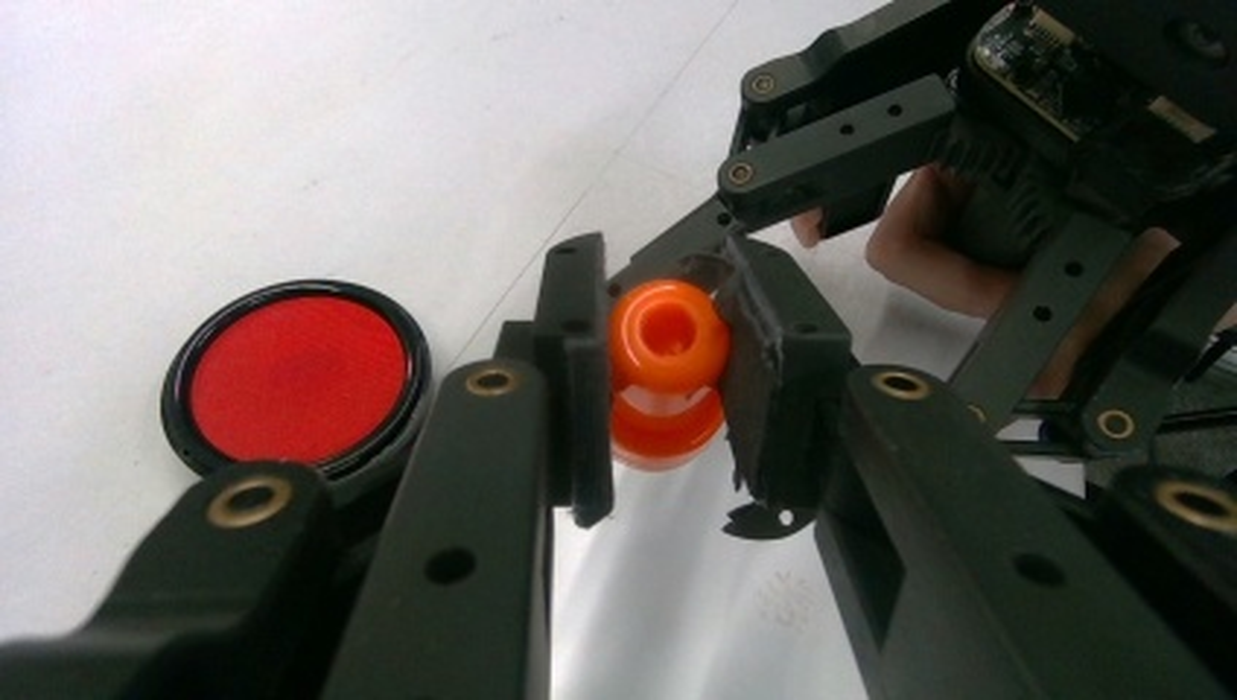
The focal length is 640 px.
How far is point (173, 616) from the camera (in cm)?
4.9
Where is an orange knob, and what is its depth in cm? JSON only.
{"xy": [666, 328], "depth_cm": 10.6}
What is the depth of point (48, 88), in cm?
23.8
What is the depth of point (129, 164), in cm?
22.3
